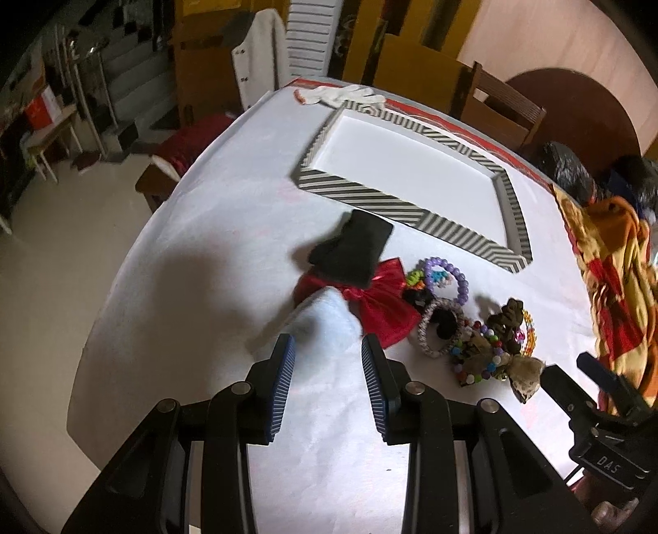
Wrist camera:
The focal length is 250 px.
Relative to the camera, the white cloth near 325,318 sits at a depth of 18cm.
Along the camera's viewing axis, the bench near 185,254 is 23cm out.
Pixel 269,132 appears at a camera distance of 34cm.
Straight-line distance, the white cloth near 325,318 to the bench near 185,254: 16cm.
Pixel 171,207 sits 25cm from the camera.
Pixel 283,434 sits 17cm from the camera.
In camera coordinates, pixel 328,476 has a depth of 16cm.
